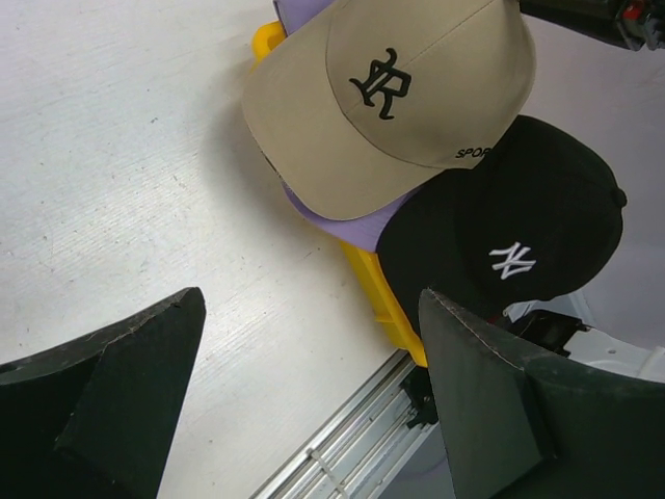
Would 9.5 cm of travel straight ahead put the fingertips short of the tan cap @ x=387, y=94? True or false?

true

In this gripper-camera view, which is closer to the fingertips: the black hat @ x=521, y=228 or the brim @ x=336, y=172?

the brim

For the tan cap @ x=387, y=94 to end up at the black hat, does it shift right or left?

right

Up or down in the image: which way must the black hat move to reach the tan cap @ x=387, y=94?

up

